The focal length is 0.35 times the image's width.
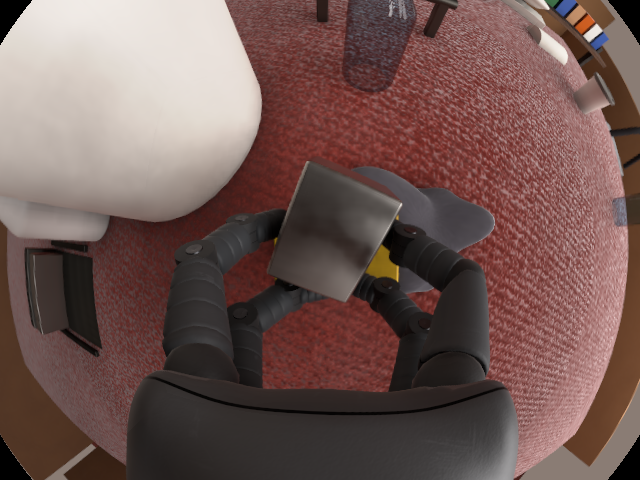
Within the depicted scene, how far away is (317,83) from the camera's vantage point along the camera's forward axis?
184 millimetres

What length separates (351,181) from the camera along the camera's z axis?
89 millimetres

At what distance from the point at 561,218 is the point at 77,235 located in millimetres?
579

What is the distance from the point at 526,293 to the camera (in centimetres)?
17.1

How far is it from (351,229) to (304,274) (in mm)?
32

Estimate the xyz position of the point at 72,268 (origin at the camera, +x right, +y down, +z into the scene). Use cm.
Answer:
(-36.4, 4.2, 18.5)

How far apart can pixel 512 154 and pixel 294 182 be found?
0.244 m

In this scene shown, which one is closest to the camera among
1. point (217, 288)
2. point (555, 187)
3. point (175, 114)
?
point (217, 288)

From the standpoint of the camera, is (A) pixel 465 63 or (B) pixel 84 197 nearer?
(B) pixel 84 197

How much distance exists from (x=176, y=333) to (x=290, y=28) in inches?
12.46

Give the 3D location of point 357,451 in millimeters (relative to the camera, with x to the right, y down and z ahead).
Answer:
(5, 28, 20)

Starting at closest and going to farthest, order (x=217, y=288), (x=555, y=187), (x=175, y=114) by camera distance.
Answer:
(x=217, y=288)
(x=175, y=114)
(x=555, y=187)

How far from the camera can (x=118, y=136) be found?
64mm

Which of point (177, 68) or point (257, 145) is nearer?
point (177, 68)

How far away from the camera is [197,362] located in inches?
1.49

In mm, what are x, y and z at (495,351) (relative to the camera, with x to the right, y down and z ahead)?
(188, 120, 170)

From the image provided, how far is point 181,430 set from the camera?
2.1 cm

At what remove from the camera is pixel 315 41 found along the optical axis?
187 mm

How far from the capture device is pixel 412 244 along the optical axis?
0.093m

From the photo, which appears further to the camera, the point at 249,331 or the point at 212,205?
the point at 212,205

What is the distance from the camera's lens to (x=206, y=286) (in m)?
0.061

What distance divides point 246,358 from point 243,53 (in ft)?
0.628

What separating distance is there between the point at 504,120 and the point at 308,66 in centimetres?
23.5
